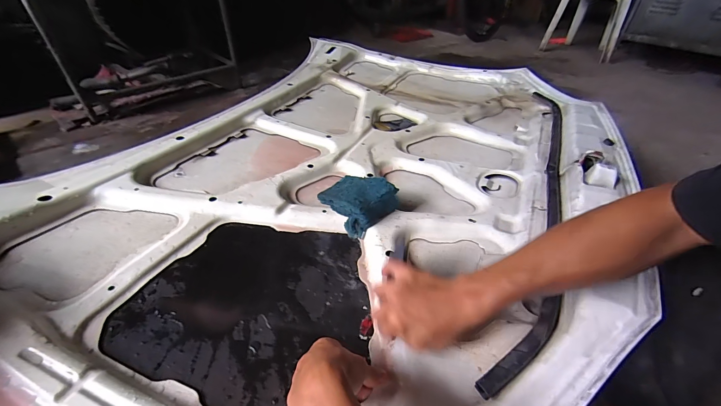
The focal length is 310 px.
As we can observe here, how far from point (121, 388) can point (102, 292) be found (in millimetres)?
171

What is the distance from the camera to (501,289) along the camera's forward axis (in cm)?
30.7

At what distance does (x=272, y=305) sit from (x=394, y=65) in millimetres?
1214

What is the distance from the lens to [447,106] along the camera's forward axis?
1.061 m

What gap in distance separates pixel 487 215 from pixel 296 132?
547 mm

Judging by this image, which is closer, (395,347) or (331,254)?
(395,347)

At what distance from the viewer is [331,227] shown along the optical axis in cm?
56.7

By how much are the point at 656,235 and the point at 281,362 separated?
0.404 m

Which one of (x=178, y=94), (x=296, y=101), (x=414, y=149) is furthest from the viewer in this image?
(x=178, y=94)

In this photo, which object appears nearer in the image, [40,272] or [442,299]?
[442,299]

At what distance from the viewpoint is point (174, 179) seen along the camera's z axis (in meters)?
0.688

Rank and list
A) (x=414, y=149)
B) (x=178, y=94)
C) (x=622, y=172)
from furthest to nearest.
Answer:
(x=178, y=94), (x=414, y=149), (x=622, y=172)

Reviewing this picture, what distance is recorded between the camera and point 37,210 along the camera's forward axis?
534 mm

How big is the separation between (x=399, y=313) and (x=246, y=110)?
82.2cm

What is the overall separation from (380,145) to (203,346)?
582mm

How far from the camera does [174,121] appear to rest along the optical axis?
4.535 ft

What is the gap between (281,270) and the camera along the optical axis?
1.595 feet

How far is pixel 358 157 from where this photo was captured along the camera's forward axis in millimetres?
745

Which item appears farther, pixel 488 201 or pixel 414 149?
pixel 414 149

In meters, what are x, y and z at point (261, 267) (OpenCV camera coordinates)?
(-0.158, 0.104, 0.492)

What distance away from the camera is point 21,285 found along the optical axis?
17.38 inches

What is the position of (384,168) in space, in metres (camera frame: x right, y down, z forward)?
(0.058, -0.084, 0.743)

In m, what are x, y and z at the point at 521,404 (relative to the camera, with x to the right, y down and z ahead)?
(0.155, 0.194, 0.297)
